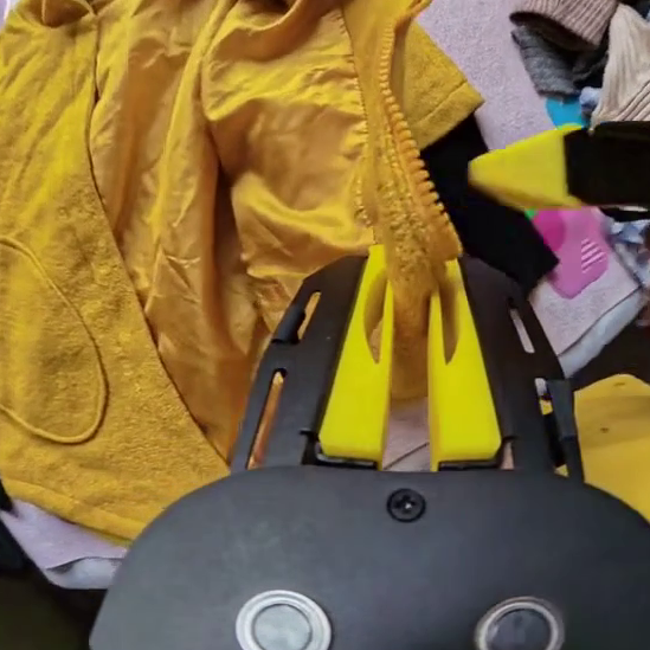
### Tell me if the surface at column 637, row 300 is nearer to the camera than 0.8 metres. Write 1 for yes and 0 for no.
1

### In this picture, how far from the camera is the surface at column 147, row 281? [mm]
286 millimetres

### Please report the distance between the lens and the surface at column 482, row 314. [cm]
9 centimetres

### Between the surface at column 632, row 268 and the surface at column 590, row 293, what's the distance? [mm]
91 millimetres

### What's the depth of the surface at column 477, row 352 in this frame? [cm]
8 centimetres

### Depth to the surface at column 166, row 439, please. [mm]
298 millimetres

